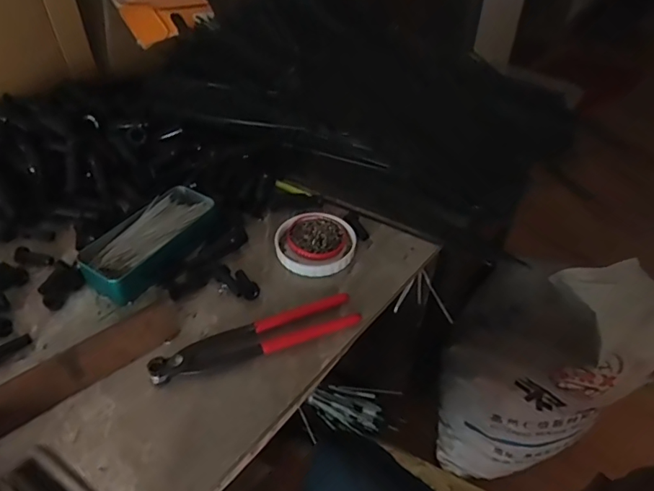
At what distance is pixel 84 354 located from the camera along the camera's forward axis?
0.442m

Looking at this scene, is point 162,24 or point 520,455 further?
point 520,455

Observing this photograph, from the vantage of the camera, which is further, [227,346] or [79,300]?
[79,300]

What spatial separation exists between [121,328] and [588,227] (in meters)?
0.906

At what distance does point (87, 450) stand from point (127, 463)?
36 millimetres

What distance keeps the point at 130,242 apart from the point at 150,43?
0.389 metres

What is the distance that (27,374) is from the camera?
42.1 centimetres

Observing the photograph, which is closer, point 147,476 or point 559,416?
point 147,476

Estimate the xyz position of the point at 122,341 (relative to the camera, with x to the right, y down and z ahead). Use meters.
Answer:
(-0.188, 0.088, 0.459)

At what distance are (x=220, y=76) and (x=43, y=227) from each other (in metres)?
0.317

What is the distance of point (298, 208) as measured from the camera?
2.044 ft

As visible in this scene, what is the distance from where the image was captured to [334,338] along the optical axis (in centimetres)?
47.9

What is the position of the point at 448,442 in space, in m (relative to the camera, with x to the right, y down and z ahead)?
(0.280, 0.452, 1.166)

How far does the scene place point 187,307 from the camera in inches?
19.93

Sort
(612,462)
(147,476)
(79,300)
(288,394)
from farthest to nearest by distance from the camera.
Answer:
1. (612,462)
2. (79,300)
3. (288,394)
4. (147,476)

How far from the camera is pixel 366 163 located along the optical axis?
0.655 m

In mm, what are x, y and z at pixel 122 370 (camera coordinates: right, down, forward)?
(-186, 113, 452)

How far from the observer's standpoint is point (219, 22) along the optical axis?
802 mm

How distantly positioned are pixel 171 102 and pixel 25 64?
0.215 meters

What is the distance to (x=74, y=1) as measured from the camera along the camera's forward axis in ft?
2.277

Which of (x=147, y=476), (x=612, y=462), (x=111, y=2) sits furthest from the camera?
(x=612, y=462)

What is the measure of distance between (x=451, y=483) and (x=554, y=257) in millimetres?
566

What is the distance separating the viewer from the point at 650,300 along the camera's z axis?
737mm
